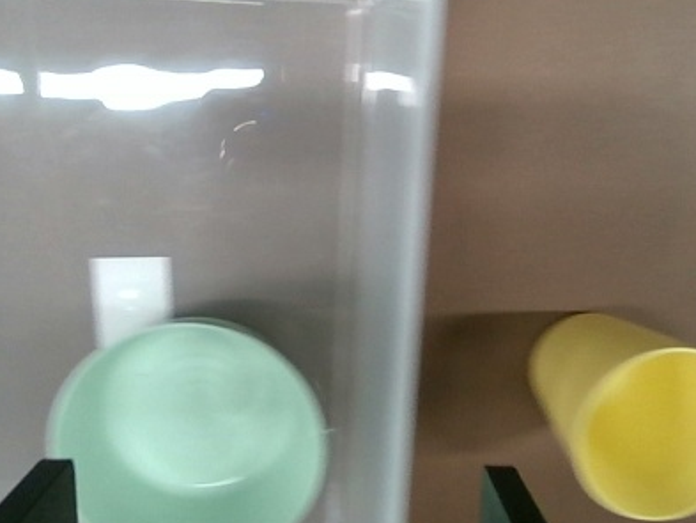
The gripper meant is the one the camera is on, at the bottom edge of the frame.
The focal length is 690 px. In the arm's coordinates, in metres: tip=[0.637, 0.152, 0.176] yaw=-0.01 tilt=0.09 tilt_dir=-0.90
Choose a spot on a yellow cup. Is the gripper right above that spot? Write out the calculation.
Yellow cup: pixel (656, 417)
Spot straight below the gripper: (283, 311)
Error right in the picture ≈ 0.181 m
Error up in the picture ≈ -0.051 m
Picture right, in the arm's axes = (cos(yaw), sin(yaw)) = (cos(-0.01), sin(-0.01)) = (1.000, -0.010)
Picture up, in the arm's axes = (-sin(yaw), cos(yaw)) = (0.010, 1.000)
Move = error right · picture right + error up · picture up = 0.181 · (1.000, -0.010) + (-0.051) · (0.010, 1.000) = (0.180, -0.053) m
Target = tip + move = (0.637, 0.152) + (0.180, -0.053) = (0.817, 0.099) m
Length of the move = √(0.180² + (-0.053)²) = 0.188 m
Lined up (within 0.02 m)? 0.188 ≥ 0.02, so no
